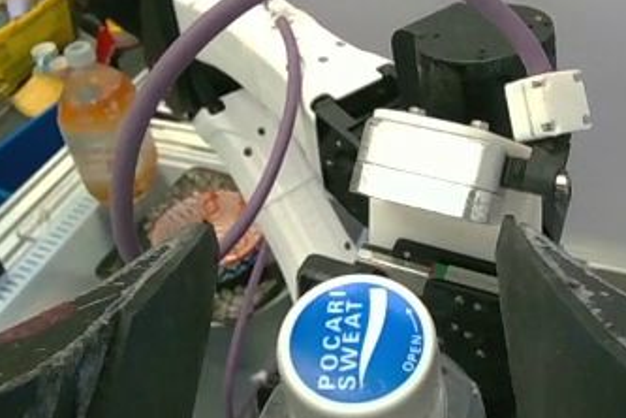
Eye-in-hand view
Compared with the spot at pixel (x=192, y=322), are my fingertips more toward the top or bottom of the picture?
top
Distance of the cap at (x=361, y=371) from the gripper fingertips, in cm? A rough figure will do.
3 centimeters
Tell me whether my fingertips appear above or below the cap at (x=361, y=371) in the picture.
above
